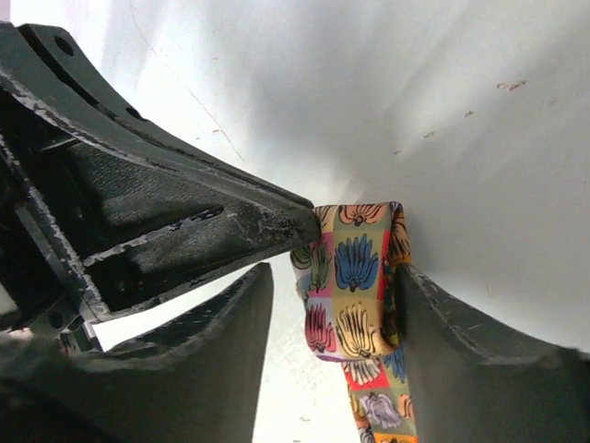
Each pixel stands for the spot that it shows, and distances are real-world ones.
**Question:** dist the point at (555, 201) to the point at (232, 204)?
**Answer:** 4.2 inches.

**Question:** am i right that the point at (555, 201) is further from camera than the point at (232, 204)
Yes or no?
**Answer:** No.

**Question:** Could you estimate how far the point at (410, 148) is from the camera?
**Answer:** 5.7 inches.

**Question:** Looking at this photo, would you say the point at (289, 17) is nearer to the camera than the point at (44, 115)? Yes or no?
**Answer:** No.

